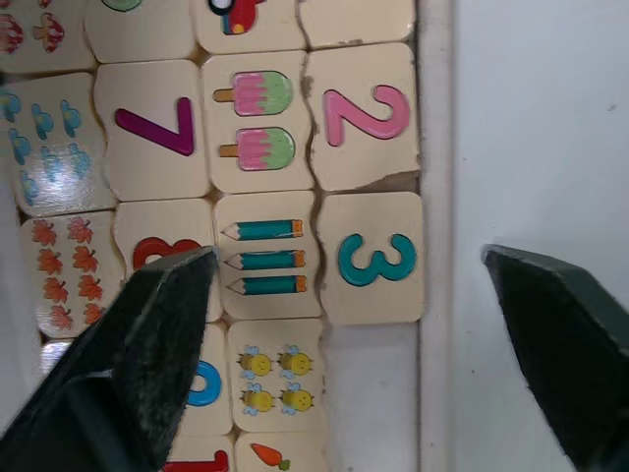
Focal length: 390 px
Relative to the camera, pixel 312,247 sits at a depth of 4.1 inches.
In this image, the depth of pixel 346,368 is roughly 4.4 inches.
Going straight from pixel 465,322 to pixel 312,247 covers 1.9 inches.
